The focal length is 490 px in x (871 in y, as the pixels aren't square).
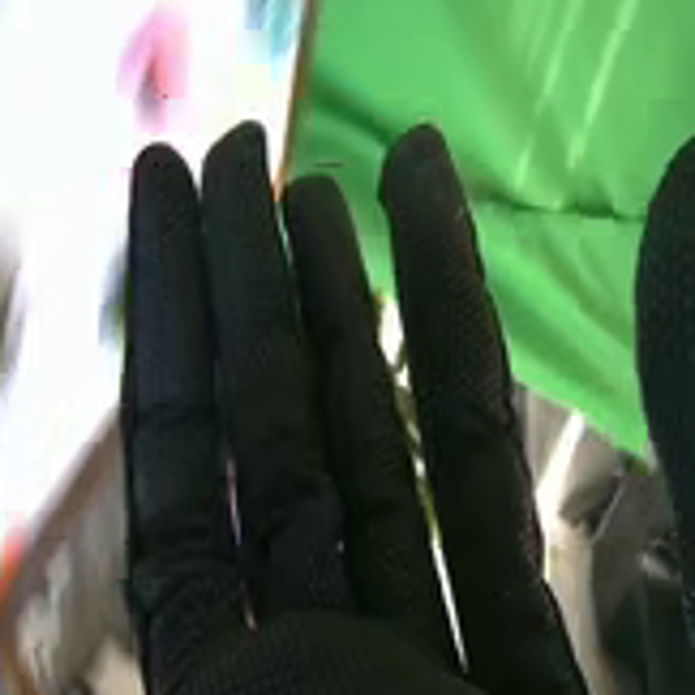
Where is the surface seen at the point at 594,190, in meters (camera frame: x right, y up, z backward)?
(0.659, 0.235, -1.256)

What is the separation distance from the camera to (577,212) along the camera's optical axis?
1.28 meters

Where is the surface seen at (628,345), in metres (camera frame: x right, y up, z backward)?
(0.804, 0.003, -1.333)

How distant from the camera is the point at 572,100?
3.964ft

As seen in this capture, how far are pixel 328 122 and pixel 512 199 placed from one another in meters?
0.53

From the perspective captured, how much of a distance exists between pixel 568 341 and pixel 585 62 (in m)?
0.44

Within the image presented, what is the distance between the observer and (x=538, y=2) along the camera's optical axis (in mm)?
1170

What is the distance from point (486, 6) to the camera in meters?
1.20

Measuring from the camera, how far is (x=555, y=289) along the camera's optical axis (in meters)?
1.35

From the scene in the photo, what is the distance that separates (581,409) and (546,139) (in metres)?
0.48

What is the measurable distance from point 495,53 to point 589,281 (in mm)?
448

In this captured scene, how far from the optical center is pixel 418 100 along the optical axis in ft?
4.32

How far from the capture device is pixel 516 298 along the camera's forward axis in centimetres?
138.2

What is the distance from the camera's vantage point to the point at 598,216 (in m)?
1.27

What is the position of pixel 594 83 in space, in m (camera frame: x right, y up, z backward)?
(0.621, 0.373, -1.185)

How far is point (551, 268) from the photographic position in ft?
4.38

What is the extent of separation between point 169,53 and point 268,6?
0.12 meters

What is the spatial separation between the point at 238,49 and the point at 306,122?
3.675ft
